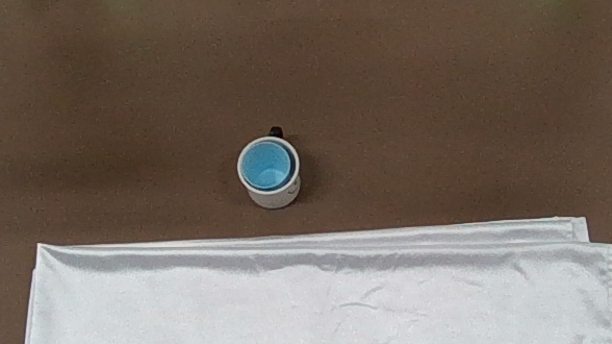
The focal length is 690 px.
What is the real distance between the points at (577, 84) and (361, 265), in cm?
49.8
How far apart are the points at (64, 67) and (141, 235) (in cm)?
35.5
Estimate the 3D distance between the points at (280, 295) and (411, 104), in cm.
39.7
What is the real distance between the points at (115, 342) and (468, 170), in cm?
62.7
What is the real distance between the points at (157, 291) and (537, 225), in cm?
61.0
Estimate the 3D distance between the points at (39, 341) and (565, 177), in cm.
87.0
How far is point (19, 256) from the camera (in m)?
1.107
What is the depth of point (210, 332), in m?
1.049
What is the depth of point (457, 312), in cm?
105.1
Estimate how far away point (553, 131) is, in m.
1.158
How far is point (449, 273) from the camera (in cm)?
106.6
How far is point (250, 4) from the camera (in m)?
1.258
